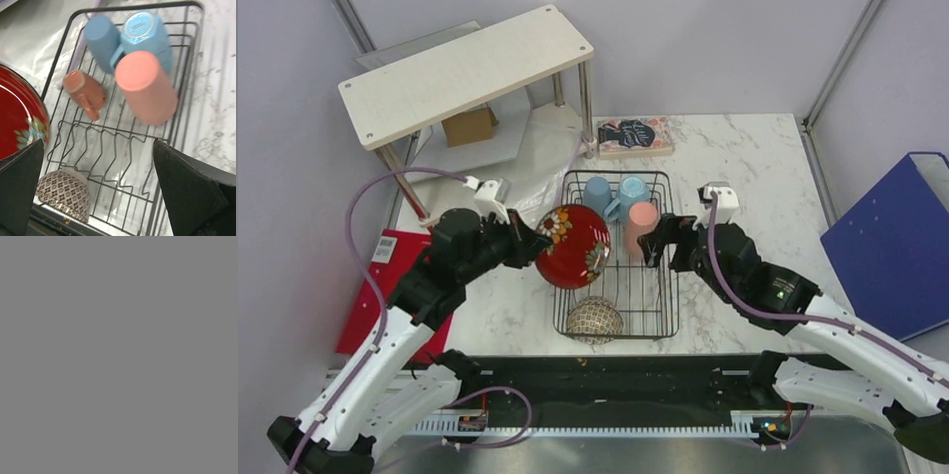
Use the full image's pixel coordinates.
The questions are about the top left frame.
**If the end effector travels 40 cm straight along where it's pointed, does it stop short of the salmon mug at 84,90? Answer yes or no.**
No.

**Tell me which way, left or right, the TCP should go for the patterned bowl at 64,194.**
left

**For the salmon tumbler at 145,86, what's the left/right correction for the gripper? In cm, please. No need to be exact. Digits only. Count right as positive.**
6

**how much further does the gripper need to advance to be level with the patterned bowl at 64,194
In cm, please. No need to be exact. Digits only.**
2

**Is the salmon mug at 84,90 found on the right side of the jaws from the camera's view? Answer yes or no.**
No.

**Suppose you drive the end effector forward by 20 cm. Would you still come up short of the salmon tumbler at 145,86? Answer yes or no.**
No.

